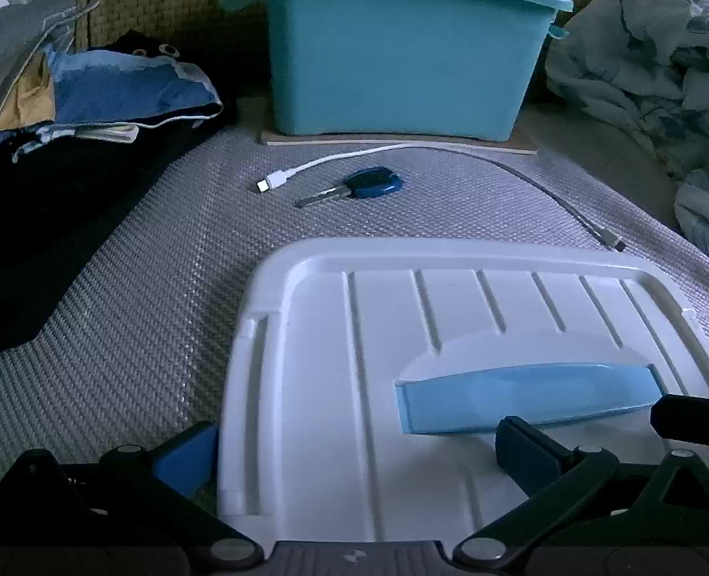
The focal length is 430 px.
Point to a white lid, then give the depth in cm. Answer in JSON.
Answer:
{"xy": [479, 302], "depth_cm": 20.0}

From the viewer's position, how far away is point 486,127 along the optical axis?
1.167ft

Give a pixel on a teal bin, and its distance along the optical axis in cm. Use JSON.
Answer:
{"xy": [399, 55], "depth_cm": 29.5}

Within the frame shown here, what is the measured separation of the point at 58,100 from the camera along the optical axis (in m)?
0.253

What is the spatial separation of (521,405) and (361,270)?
98mm

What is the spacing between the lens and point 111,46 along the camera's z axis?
1.165 ft

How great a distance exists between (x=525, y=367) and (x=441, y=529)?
0.260ft

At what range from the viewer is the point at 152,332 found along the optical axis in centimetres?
19.3

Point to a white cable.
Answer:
[307,167]

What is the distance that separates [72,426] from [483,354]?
183mm

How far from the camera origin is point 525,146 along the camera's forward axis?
0.371 metres

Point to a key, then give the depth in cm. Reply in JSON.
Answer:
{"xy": [359, 187], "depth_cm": 28.5}

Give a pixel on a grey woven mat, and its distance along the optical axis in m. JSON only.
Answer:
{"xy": [106, 337], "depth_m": 0.190}

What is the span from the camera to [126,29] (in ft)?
1.340

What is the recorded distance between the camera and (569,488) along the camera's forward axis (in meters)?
0.074

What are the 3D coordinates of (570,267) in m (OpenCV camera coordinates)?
(0.119, -0.013, 0.218)

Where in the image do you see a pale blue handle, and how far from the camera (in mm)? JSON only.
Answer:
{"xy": [525, 395], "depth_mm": 163}

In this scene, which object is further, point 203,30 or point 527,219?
point 203,30

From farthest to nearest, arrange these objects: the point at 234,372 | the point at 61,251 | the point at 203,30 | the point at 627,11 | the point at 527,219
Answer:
1. the point at 203,30
2. the point at 627,11
3. the point at 527,219
4. the point at 61,251
5. the point at 234,372

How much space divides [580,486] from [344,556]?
0.052 m

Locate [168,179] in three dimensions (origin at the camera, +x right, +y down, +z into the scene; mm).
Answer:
(-142, -84, 302)

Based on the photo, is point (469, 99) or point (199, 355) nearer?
point (199, 355)

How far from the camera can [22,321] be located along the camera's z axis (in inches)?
7.42
